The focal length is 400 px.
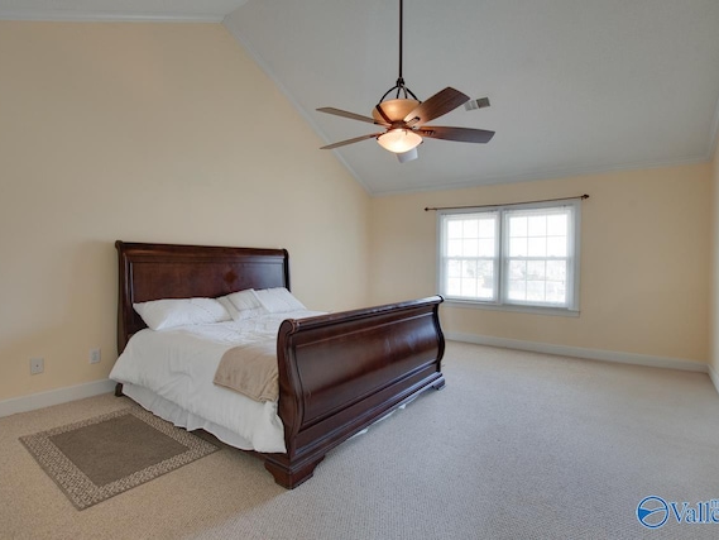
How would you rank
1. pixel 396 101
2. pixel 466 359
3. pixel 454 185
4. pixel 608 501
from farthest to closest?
pixel 454 185, pixel 466 359, pixel 396 101, pixel 608 501

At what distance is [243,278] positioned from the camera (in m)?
4.55

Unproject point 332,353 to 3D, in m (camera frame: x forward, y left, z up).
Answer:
(2.51, 0.17, -0.53)

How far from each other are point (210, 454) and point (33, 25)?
3.54 meters

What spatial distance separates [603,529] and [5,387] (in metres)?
4.05

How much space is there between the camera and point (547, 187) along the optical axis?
530 cm

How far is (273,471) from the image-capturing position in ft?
7.31

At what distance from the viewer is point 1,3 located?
282 centimetres

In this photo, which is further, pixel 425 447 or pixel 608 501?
pixel 425 447

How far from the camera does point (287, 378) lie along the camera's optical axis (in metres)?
2.17

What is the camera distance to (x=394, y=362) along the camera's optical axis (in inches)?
123

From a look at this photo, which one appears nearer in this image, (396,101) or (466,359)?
(396,101)

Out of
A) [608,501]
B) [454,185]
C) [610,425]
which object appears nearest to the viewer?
[608,501]

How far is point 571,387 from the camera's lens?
394 centimetres

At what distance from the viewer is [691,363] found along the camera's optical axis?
14.8 ft

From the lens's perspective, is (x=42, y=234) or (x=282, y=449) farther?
(x=42, y=234)

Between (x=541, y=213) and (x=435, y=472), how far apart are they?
4.12 meters

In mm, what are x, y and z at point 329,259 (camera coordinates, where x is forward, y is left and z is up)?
(6007, 460, 152)

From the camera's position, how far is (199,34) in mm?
4130

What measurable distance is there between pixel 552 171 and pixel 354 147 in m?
2.70

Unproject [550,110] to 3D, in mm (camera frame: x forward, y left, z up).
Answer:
(4325, -2063, 1721)

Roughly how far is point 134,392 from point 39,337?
855 mm

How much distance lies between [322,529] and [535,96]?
433 centimetres
